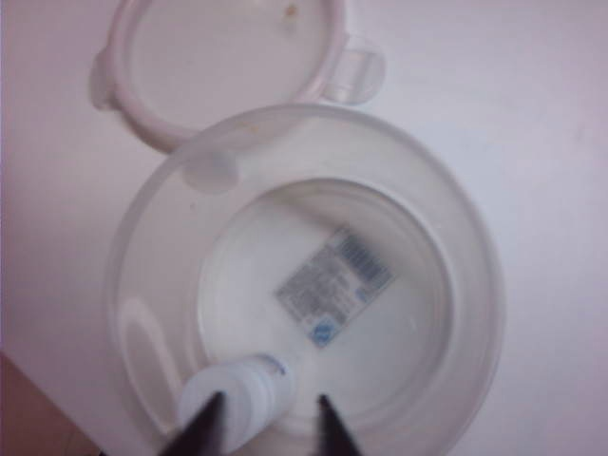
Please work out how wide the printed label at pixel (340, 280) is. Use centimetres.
That'd be about 4.0 centimetres.
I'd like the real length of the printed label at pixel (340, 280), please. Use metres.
Around 0.056 metres long.
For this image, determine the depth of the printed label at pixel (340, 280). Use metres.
Estimated at 0.239 metres.
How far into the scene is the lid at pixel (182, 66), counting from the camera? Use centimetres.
It's about 29.1 centimetres away.
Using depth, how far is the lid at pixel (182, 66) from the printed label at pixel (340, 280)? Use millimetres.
roughly 179 millimetres
